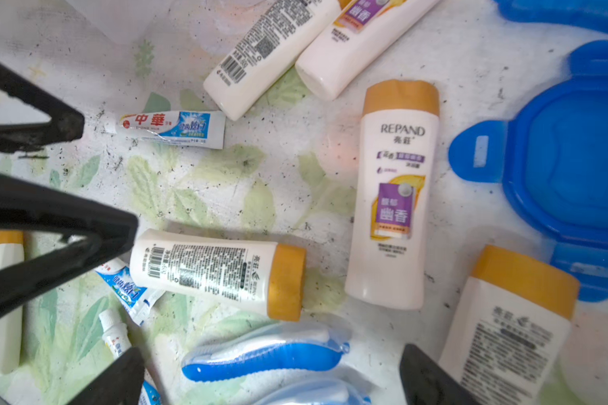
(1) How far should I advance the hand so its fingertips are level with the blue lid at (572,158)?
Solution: 7.1 centimetres
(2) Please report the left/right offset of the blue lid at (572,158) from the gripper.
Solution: right by 15.4 centimetres
